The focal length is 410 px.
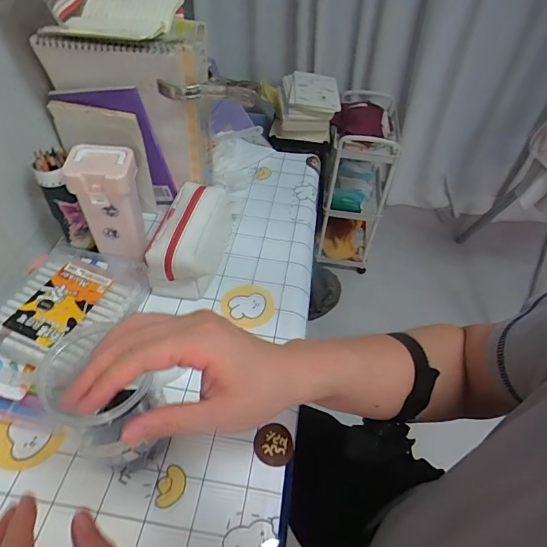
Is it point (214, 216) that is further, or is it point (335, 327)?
point (335, 327)

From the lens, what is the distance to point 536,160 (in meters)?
1.25

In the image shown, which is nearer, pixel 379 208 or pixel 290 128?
pixel 290 128

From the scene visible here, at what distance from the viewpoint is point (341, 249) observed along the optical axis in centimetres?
175.4

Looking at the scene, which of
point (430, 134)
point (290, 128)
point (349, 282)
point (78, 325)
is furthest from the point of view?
point (349, 282)

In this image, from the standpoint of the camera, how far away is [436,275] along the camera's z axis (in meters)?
2.10

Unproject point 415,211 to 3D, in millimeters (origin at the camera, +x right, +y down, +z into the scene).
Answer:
(667, -292, 1943)

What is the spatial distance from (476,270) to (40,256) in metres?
2.00

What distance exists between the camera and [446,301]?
7.094ft

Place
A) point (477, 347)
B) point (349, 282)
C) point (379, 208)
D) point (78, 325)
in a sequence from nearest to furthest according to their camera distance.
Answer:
1. point (477, 347)
2. point (78, 325)
3. point (379, 208)
4. point (349, 282)

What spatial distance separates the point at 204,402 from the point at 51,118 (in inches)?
21.19

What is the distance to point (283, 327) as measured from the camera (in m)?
0.61

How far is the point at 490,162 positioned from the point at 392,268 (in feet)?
2.10

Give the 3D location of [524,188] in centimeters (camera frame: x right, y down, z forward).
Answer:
(79.7, -26.9, 130.8)

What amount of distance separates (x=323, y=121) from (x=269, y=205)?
2.273ft

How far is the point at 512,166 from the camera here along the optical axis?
6.057 ft

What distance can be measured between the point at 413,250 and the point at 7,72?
183.2cm

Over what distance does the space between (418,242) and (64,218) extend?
1.74 m

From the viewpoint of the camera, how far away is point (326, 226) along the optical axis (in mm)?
1629

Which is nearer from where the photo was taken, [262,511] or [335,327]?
[262,511]

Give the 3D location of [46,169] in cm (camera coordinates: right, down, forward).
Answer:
(-30.6, -14.0, 55.6)

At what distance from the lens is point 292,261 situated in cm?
69.3

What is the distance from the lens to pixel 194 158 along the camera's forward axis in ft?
2.25
